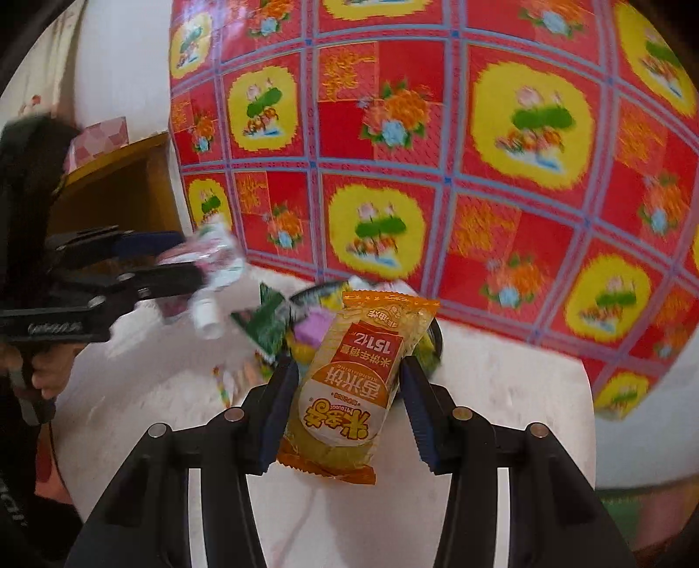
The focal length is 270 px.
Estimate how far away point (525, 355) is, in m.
0.24
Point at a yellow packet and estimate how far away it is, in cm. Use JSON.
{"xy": [343, 397], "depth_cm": 10.4}
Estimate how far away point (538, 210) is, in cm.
19.6
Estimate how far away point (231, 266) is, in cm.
15.2
